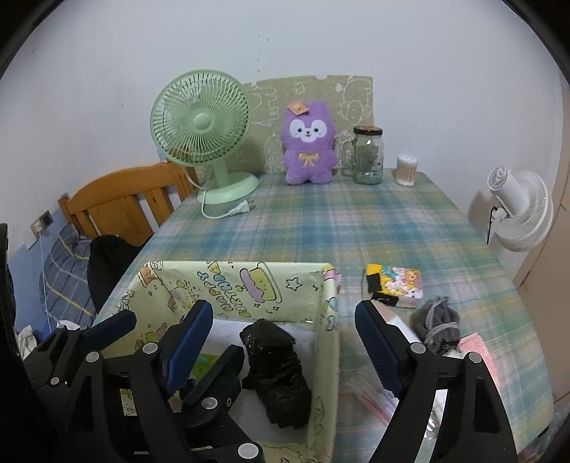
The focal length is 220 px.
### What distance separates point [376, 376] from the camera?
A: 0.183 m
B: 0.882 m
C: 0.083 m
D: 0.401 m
A

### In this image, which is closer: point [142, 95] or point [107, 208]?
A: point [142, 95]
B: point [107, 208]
A

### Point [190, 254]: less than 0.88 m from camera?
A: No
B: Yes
B

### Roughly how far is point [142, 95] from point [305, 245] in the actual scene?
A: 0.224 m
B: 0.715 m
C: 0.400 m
B

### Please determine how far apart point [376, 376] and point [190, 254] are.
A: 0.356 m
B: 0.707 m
A

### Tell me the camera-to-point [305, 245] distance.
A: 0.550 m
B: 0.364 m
B

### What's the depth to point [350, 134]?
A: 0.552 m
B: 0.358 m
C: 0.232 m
A

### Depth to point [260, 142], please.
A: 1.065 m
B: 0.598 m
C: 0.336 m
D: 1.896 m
B

